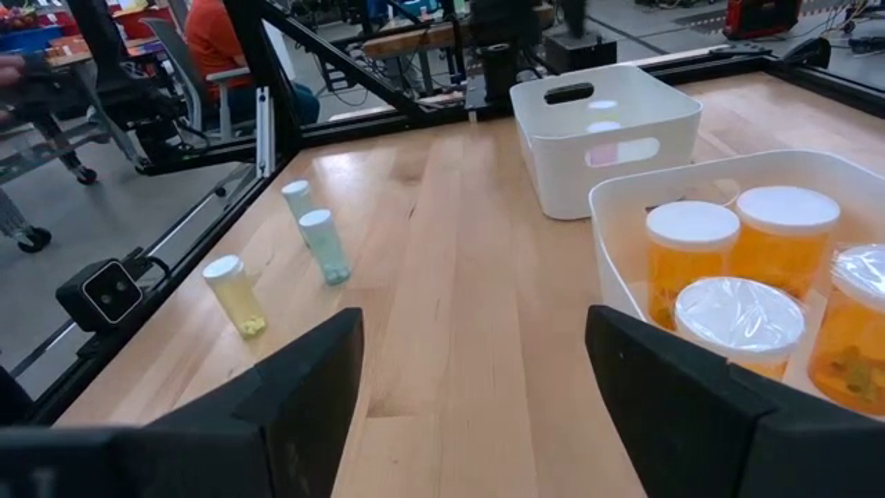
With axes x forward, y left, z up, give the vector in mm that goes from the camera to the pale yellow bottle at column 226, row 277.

(319, 154, -19)

